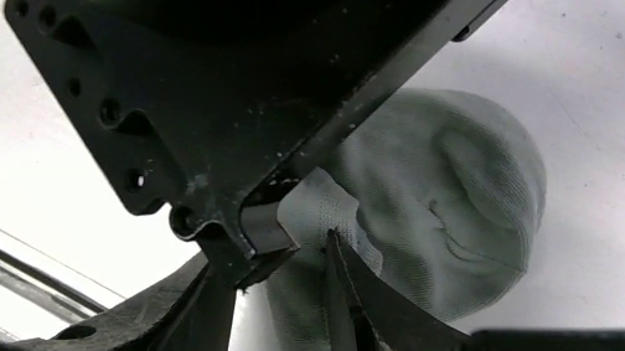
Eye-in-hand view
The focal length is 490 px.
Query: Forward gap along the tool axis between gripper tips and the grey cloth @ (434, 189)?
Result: Approx. 0.018 metres.
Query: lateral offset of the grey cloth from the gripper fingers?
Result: 0.049 metres right.
